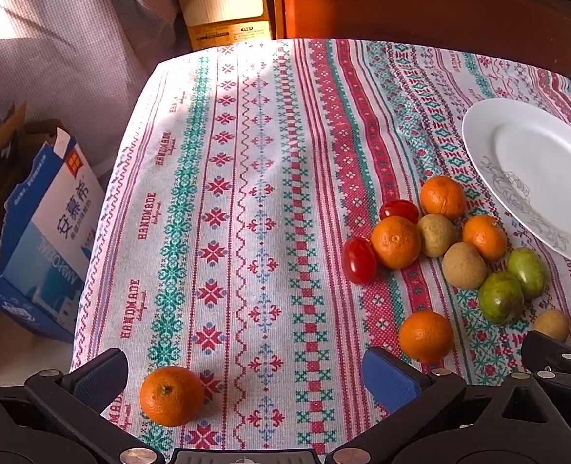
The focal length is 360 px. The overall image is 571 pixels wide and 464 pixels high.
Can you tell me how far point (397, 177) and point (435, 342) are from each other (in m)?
0.133

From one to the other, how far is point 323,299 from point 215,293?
0.063 m

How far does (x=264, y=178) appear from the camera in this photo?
0.254 m

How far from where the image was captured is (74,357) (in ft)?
0.593

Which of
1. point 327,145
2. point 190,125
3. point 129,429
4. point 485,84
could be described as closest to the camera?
point 129,429

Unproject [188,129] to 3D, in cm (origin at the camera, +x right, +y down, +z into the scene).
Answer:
(-8.1, -8.9, 29.6)

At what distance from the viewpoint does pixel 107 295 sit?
0.664ft

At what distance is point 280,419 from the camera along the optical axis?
16.1cm

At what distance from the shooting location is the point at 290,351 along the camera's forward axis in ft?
0.605

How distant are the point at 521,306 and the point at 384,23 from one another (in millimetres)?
337

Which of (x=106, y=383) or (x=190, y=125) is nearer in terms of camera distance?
(x=106, y=383)

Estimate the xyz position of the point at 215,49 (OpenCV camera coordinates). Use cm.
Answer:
(-7.1, -20.1, 35.9)

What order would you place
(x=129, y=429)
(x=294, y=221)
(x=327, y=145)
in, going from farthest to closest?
(x=327, y=145)
(x=294, y=221)
(x=129, y=429)

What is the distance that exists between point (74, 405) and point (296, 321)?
139 mm

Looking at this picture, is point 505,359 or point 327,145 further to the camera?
point 327,145

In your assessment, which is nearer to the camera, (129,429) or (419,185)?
(129,429)

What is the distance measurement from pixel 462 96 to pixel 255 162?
232 millimetres

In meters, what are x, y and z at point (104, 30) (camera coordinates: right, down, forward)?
(-0.229, -0.274, 0.385)

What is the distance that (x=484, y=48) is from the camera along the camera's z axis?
0.368m

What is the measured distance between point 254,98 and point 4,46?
369 millimetres

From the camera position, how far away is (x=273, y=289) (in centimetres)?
20.5

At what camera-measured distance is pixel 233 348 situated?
187 millimetres

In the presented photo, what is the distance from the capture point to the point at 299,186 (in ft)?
0.832
